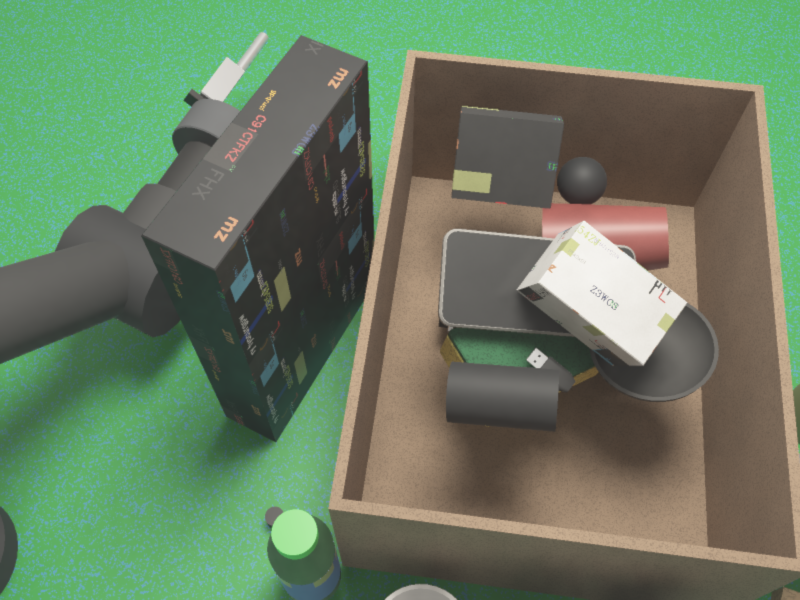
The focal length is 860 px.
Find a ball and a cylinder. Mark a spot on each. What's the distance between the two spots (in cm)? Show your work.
Ball: pixel (582, 181), depth ≈ 72.9 cm
Cylinder: pixel (502, 396), depth ≈ 59.2 cm
Offset across the image ≈ 18.7 cm
Depth offset = 72.9 - 59.2 = 13.7 cm
Distance = √(offset across the image² + depth offset²) = √(18.7² + 13.7²) = 23.2 cm
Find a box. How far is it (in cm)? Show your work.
Location: (602, 296)
Edges: (573, 334), (632, 259)
Span in the image = √((632 - 573)² + (334 - 259)²) = 95 px
Real span ≈ 7.2 cm
Depth = focal length × real span / span in the image = 860 × 7.2 / 95 = 65.2 cm
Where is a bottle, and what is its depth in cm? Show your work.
Location: (304, 556)
Edges: (271, 564), (334, 548)
Span in the image = √((334 - 271)² + (564 - 548)²) = 65 px
Real span ≈ 4.4 cm
Depth = focal length × real span / span in the image = 860 × 4.4 / 65 = 58.2 cm
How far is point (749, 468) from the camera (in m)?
0.629
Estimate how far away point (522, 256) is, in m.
0.652
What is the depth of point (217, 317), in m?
0.553
